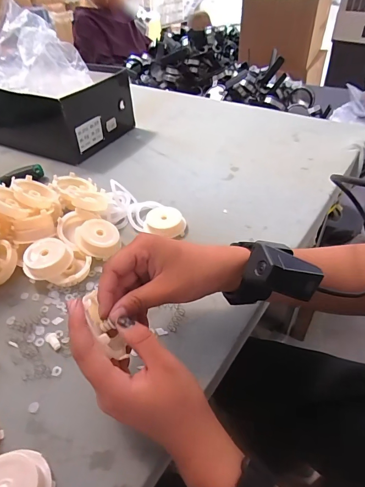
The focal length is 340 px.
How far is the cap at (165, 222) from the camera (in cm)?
46.6
